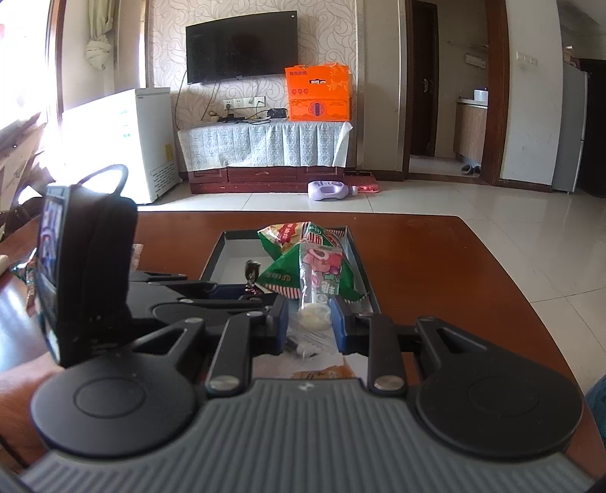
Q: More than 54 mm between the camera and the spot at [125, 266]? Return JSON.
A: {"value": true}
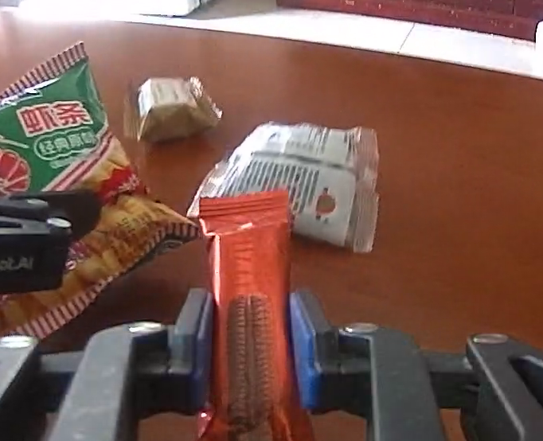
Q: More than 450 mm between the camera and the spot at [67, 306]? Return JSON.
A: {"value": false}
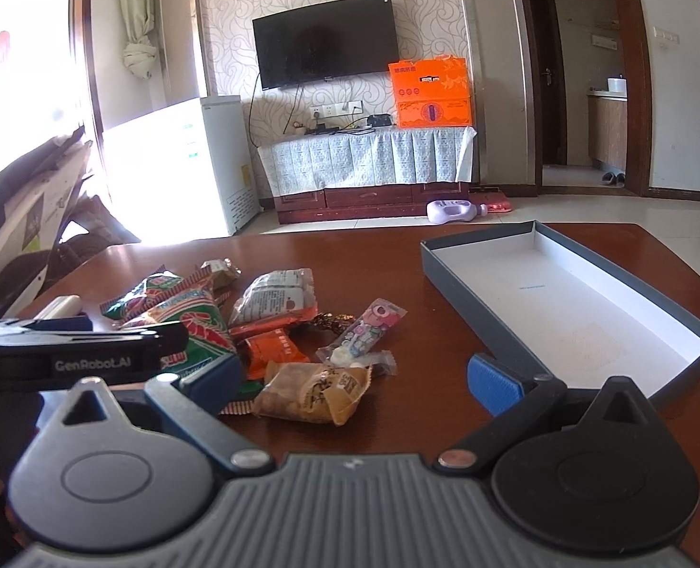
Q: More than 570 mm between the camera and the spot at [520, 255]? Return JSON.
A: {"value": false}
